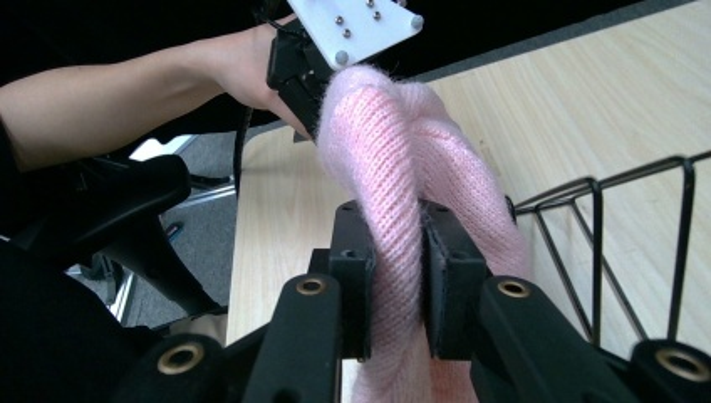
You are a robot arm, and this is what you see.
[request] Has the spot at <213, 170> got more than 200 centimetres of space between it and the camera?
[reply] no
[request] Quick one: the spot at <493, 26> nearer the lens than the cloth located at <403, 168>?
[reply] no
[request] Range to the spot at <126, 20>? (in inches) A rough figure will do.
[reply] About 38 inches.
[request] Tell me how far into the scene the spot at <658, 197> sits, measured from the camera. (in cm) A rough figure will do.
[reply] It's roughly 30 centimetres from the lens.
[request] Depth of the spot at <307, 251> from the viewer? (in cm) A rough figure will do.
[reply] 37 centimetres.
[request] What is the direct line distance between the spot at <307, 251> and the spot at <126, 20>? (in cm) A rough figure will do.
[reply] approx 97 centimetres
